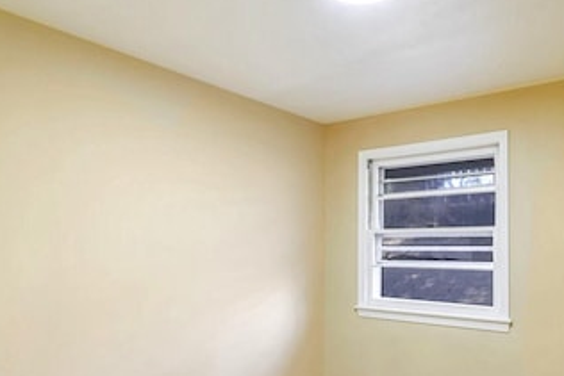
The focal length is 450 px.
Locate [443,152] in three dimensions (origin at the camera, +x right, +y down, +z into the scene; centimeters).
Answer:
(114, -23, 308)

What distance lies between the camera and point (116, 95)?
2529 millimetres

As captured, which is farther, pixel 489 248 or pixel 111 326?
pixel 489 248

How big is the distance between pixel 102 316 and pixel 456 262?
2.23 metres

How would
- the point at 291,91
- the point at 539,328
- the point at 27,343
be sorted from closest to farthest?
the point at 27,343 < the point at 539,328 < the point at 291,91

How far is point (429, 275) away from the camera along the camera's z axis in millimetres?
3160

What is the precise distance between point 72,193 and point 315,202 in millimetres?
1833

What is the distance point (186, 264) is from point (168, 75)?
1081 millimetres

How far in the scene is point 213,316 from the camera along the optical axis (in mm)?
2800

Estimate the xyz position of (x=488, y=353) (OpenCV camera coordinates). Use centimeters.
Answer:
(134, 108, 265)

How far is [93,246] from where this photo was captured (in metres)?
2.34

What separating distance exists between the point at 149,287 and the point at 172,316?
0.22m

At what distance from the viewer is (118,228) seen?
8.04 feet

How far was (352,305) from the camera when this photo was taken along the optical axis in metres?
3.42

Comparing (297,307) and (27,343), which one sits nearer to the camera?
(27,343)

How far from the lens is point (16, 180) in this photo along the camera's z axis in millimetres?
2144

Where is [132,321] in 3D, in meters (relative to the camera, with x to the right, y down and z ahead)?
(-0.78, 0.73, 2.43)

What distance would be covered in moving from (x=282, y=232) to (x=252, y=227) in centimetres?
30

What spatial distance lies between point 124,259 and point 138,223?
8.1 inches

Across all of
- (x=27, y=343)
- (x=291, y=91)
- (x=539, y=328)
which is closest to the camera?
(x=27, y=343)

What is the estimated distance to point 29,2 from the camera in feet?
7.00

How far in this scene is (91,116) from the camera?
242 centimetres
